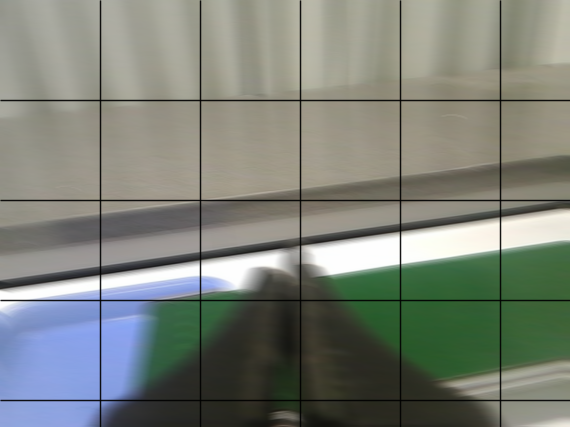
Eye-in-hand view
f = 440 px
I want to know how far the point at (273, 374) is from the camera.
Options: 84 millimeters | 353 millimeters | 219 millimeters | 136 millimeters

84 millimeters

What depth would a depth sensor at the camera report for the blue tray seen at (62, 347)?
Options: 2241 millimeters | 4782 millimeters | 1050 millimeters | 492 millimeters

492 millimeters

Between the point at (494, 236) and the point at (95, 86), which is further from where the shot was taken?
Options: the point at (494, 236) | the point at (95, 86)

the point at (95, 86)

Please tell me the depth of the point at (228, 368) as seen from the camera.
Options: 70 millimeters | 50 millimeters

70 millimeters

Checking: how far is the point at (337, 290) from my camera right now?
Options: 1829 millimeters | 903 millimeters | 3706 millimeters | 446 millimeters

446 millimeters

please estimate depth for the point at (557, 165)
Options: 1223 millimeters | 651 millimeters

651 millimeters

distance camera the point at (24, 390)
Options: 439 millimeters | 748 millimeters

439 millimeters

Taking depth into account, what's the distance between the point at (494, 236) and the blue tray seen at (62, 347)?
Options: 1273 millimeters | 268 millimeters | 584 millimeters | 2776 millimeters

584 millimeters

